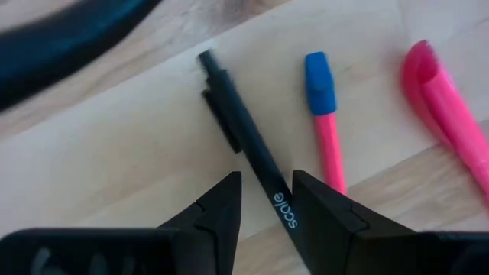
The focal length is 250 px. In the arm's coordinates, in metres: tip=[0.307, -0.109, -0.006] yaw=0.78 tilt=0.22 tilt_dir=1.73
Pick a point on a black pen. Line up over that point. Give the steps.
Black pen: pixel (246, 150)
Where the gripper would land: (269, 183)
Gap right in the image ~ -0.009 m
Gap up in the image ~ 0.015 m
Image right, in the arm's axes = (cos(yaw), sin(yaw)) = (cos(0.78), sin(0.78)) = (0.711, 0.703)
Image up, in the arm's axes = (-sin(yaw), cos(yaw)) = (-0.703, 0.711)
Move = gap right * image right + gap up * image up = -0.009 * (0.711, 0.703) + 0.015 * (-0.703, 0.711) = (-0.017, 0.004) m
New position = tip + move = (0.307, -0.109) + (-0.017, 0.004) = (0.290, -0.105) m
Length of the move = sqrt((-0.017)**2 + 0.004**2) = 0.017 m
Already lined up (within 0.02 m)? 0.017 < 0.02, so yes
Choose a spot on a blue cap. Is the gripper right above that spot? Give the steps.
Blue cap: pixel (321, 88)
Where the gripper would land: (269, 183)
Gap right in the image ~ 0.021 m
Gap up in the image ~ 0.041 m
Image right, in the arm's axes = (cos(yaw), sin(yaw)) = (cos(0.78), sin(0.78)) = (0.711, 0.703)
Image up, in the arm's axes = (-sin(yaw), cos(yaw)) = (-0.703, 0.711)
Move = gap right * image right + gap up * image up = 0.021 * (0.711, 0.703) + 0.041 * (-0.703, 0.711) = (-0.014, 0.044) m
New position = tip + move = (0.307, -0.109) + (-0.014, 0.044) = (0.293, -0.065) m
Length of the move = sqrt((-0.014)**2 + 0.044**2) = 0.046 m
Lined up (within 0.02 m)? 0.046 >= 0.02, so no
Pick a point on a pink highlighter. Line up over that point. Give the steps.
Pink highlighter: pixel (448, 103)
Where the gripper would land: (269, 183)
Gap right in the image ~ 0.079 m
Gap up in the image ~ 0.034 m
Image right, in the arm's axes = (cos(yaw), sin(yaw)) = (cos(0.78), sin(0.78)) = (0.711, 0.703)
Image up, in the arm's axes = (-sin(yaw), cos(yaw)) = (-0.703, 0.711)
Move = gap right * image right + gap up * image up = 0.079 * (0.711, 0.703) + 0.034 * (-0.703, 0.711) = (0.032, 0.080) m
New position = tip + move = (0.307, -0.109) + (0.032, 0.080) = (0.339, -0.029) m
Length of the move = sqrt(0.032**2 + 0.080**2) = 0.086 m
Already lined up (within 0.02 m)? 0.086 >= 0.02, so no
